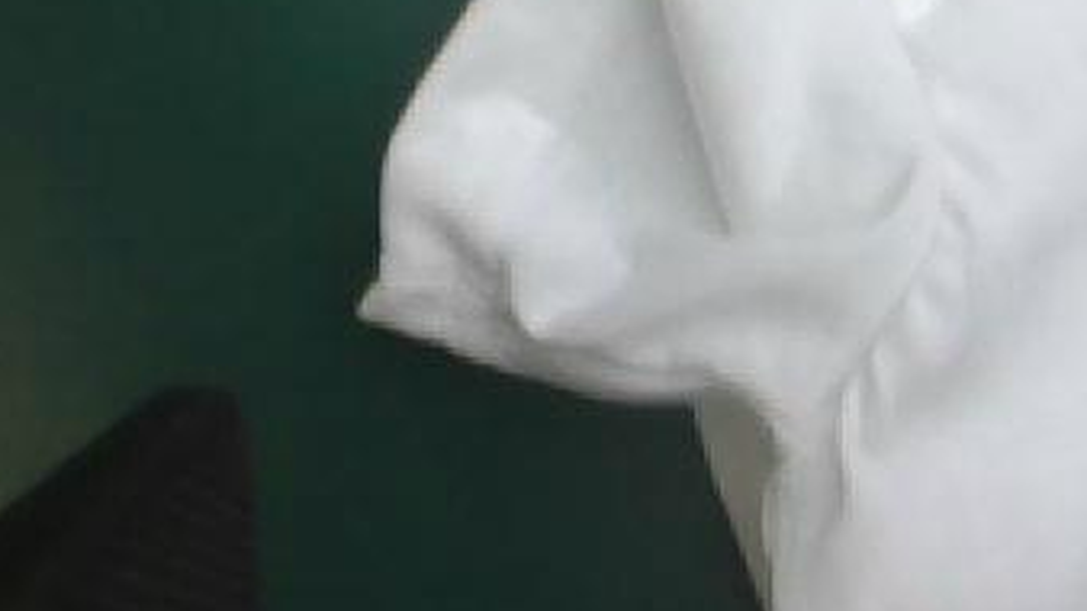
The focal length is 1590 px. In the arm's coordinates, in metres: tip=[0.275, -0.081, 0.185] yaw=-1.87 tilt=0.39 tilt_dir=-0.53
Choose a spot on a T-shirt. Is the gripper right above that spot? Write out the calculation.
T-shirt: pixel (705, 197)
Going straight down, the gripper lands at: (637, 323)
Gap right in the picture ~ 0.011 m
Gap up in the picture ~ 0.017 m
Picture right, in the arm's axes = (cos(yaw), sin(yaw)) = (cos(-1.87), sin(-1.87)) = (-0.295, -0.956)
Picture up, in the arm's axes = (-sin(yaw), cos(yaw)) = (0.956, -0.295)
Move = gap right * picture right + gap up * picture up = 0.011 * (-0.295, -0.956) + 0.017 * (0.956, -0.295) = (0.013, -0.016) m
Target = tip + move = (0.275, -0.081) + (0.013, -0.016) = (0.288, -0.097) m
Length of the move = sqrt(0.013**2 + (-0.016)**2) = 0.021 m
Lined up (within 0.02 m)? 0.021 >= 0.02, so no
